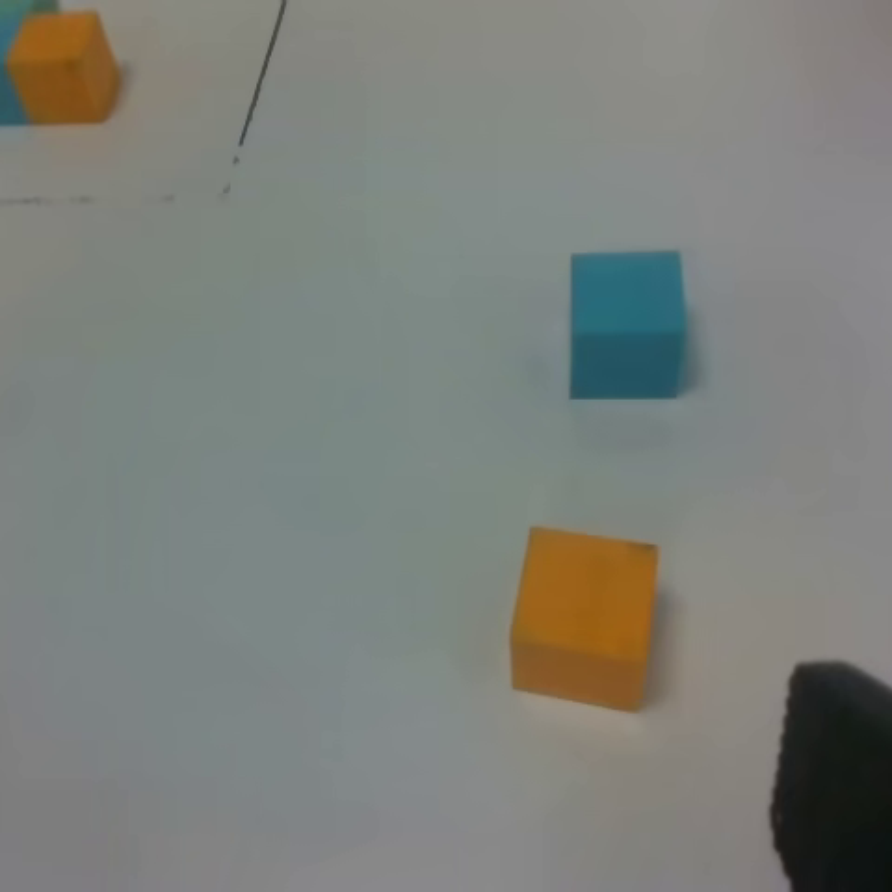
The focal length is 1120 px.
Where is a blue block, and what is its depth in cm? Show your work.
Position in the image: (627, 296)
Edge pixels: (628, 253), (628, 398)
Apparent size = 398 - 253 = 145 px
True size ≈ 5.5 cm
Depth = focal length · true size / apparent size = 1120 · 5.5 / 145 = 42.5 cm
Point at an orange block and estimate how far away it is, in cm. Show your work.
Position in the image: (582, 627)
Edge pixels: (571, 700), (596, 538)
Apparent size = √((596 - 571)² + (700 - 538)²) = 164 px
True size ≈ 5.3 cm
Depth = focal length · true size / apparent size = 1120 · 5.3 / 164 = 36.2 cm
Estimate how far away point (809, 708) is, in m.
0.11
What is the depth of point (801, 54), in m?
0.55
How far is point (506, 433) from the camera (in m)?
0.44
